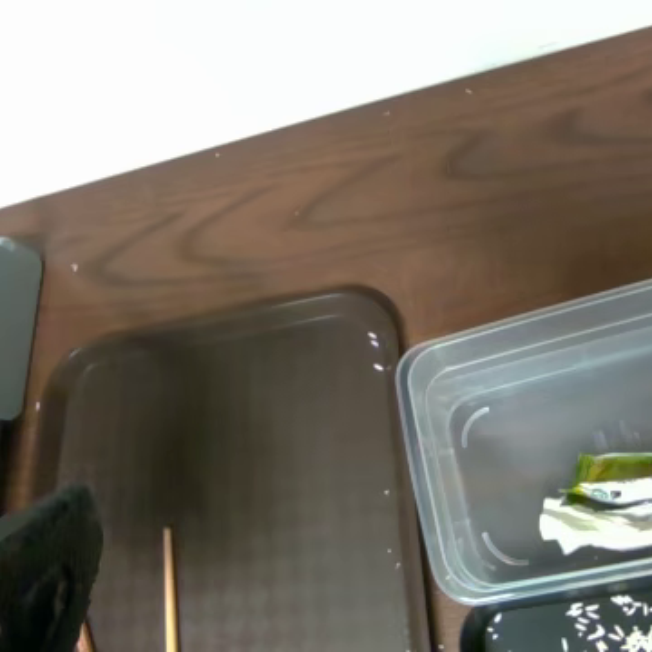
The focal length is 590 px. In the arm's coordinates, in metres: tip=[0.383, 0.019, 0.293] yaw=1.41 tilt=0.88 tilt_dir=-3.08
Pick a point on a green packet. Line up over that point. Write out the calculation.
Green packet: at (623, 480)
Going straight down, the gripper lands at: (512, 573)
Offset right in the image ≈ 0.067 m
Offset up in the image ≈ 0.046 m
Image right, in the arm's axes = (cos(yaw), sin(yaw)) = (cos(1.41), sin(1.41)) = (0.160, 0.987)
Image up, in the arm's axes = (-sin(yaw), cos(yaw)) = (-0.987, 0.160)
Move = offset right × image right + offset up × image up = 0.067 × (0.160, 0.987) + 0.046 × (-0.987, 0.160) = (-0.035, 0.073) m
Goal = tip + move = (0.383, 0.019) + (-0.035, 0.073) = (0.348, 0.092) m
Distance to move = √((-0.035)² + 0.073²) = 0.081 m
Lined up already (within 0.02 m)? 0.081 ≥ 0.02, so no
